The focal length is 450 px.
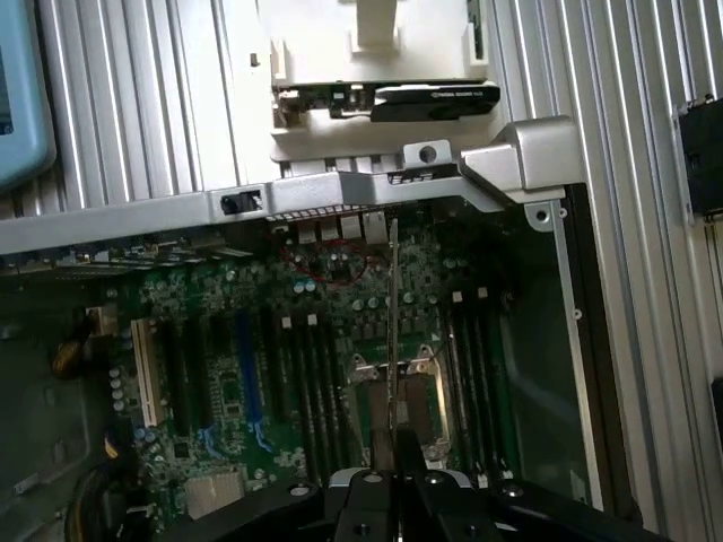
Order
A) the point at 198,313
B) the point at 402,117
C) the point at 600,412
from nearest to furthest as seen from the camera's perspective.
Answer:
the point at 600,412
the point at 402,117
the point at 198,313

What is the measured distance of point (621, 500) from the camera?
0.703 feet

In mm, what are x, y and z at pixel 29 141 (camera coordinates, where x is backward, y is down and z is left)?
(-351, -108, 264)

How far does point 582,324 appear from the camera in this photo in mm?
216

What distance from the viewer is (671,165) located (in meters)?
0.385

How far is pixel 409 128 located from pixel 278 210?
204mm

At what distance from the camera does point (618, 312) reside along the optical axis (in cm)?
38.3

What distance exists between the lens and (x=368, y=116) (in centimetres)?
34.7

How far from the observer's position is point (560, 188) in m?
0.219

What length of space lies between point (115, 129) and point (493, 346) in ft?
1.229

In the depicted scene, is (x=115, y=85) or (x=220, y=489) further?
(x=115, y=85)

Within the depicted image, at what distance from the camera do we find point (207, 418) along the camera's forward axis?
36.8 centimetres

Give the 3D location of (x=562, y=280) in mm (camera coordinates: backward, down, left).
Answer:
(-218, 2, -99)

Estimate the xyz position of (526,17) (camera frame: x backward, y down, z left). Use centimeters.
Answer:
(-39.0, -22.9, -14.7)

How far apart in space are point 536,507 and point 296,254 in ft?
0.978

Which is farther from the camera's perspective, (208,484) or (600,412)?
(208,484)

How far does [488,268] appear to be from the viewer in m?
0.369

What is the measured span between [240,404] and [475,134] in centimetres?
30.4

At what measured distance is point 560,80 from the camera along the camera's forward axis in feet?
1.273

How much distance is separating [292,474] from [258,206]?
24.9 cm

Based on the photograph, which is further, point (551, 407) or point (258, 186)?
point (551, 407)

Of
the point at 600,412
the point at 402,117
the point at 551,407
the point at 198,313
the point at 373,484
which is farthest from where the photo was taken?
the point at 198,313

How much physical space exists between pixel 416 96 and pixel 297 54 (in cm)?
13.4
